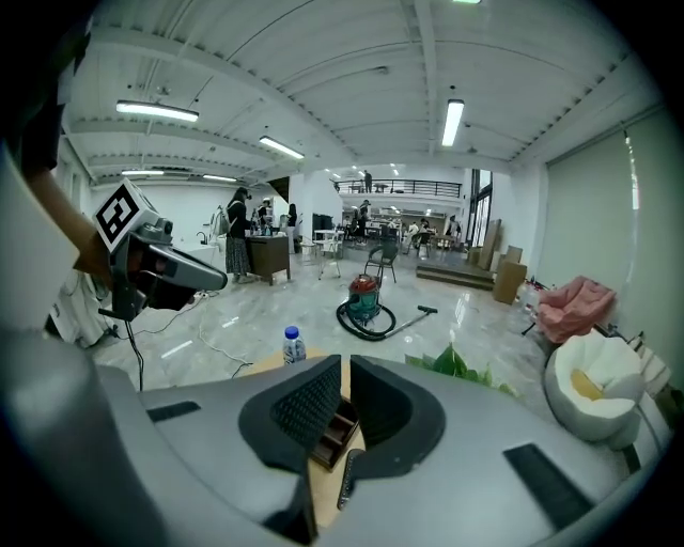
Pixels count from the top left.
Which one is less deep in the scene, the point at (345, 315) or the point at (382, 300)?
The point at (345, 315) sits closer.

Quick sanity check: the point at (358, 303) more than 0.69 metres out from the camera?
Yes.

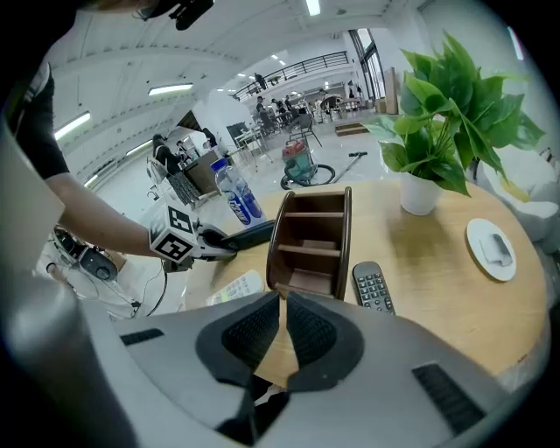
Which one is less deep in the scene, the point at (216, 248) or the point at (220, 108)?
The point at (216, 248) sits closer.

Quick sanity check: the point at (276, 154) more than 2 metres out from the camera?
Yes.

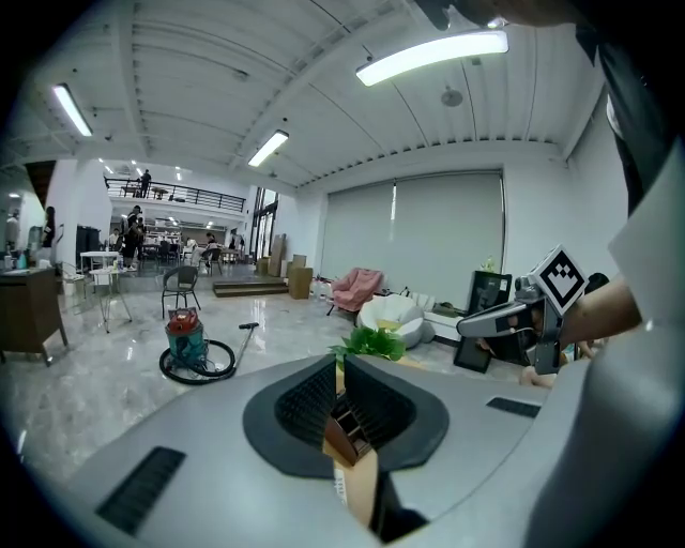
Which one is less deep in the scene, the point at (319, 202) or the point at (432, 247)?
The point at (432, 247) sits closer.

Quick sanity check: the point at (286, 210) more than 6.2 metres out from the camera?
No.

